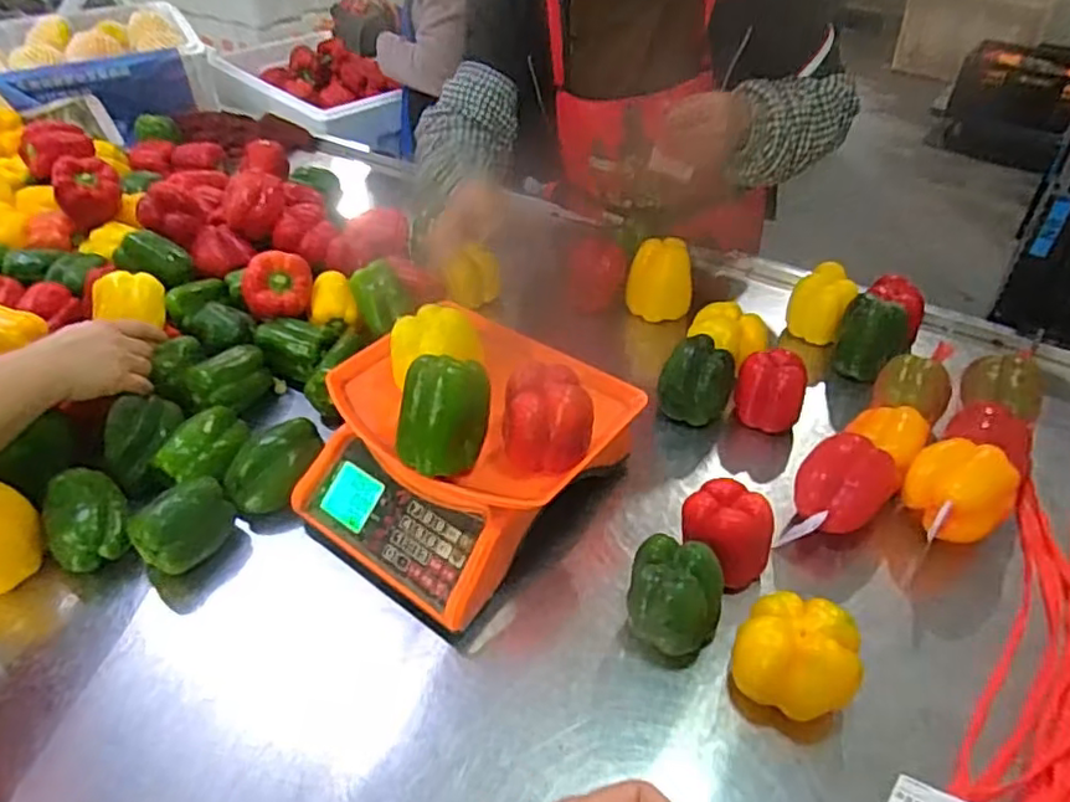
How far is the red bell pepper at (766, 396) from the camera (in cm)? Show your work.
Edges: (770, 348), (770, 434)
Real size ≈ 10.2 cm
Apparent size = 434 - 348 = 86 px
Focal length ≈ 730 px
Distance from the camera = focal length × real size / apparent size = 730 × 10.2 / 86 = 86.6 cm
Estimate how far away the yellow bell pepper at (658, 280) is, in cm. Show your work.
Edges: (658, 238), (658, 323)
Real size ≈ 12.2 cm
Apparent size = 323 - 238 = 85 px
Distance from the camera = focal length × real size / apparent size = 730 × 12.2 / 85 = 104.8 cm
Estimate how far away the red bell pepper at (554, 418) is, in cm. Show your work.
Edges: (548, 363), (548, 475)
Real size ≈ 10.0 cm
Apparent size = 475 - 363 = 112 px
Distance from the camera = focal length × real size / apparent size = 730 × 10.0 / 112 = 65.2 cm
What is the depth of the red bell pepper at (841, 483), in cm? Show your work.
Edges: (883, 451), (819, 531)
Real size ≈ 10.6 cm
Apparent size = √((883 - 819)² + (531 - 451)²) = 102 px
Distance from the camera = focal length × real size / apparent size = 730 × 10.6 / 102 = 75.9 cm
